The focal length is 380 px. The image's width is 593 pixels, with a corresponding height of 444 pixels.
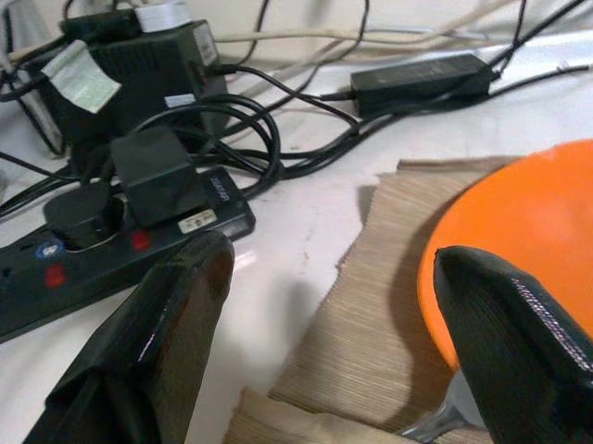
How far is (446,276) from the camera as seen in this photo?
0.094 m

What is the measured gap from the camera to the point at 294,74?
443 millimetres

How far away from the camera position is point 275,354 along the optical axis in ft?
0.632

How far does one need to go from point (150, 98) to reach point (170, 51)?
0.050m

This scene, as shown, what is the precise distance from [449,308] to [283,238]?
7.14 inches

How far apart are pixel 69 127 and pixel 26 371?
24.3 centimetres

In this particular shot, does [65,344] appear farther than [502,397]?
Yes

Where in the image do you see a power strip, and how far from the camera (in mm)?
(111, 250), 241 mm

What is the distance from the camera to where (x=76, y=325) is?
9.05 inches

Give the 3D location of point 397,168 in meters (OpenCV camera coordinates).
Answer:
(0.079, -0.042, 0.298)

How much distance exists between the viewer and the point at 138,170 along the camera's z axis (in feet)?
0.757

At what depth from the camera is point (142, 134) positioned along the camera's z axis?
10.24 inches

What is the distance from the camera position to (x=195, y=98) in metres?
0.361

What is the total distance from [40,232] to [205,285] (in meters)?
0.234

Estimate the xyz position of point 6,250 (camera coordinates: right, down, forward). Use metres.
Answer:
(-0.192, 0.019, 0.246)

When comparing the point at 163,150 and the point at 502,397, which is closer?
the point at 502,397

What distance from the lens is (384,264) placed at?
22.2 centimetres

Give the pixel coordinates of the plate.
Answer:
(529, 240)
